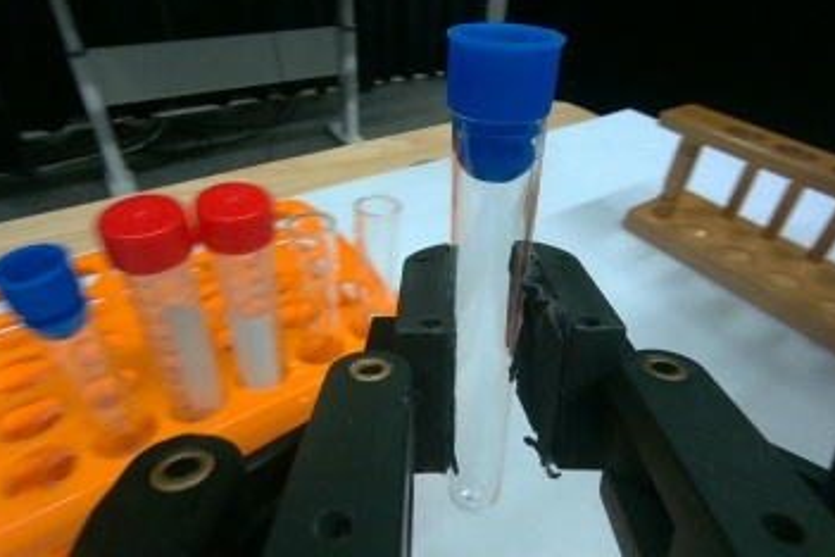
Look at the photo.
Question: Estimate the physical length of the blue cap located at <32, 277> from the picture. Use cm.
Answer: 2.3 centimeters

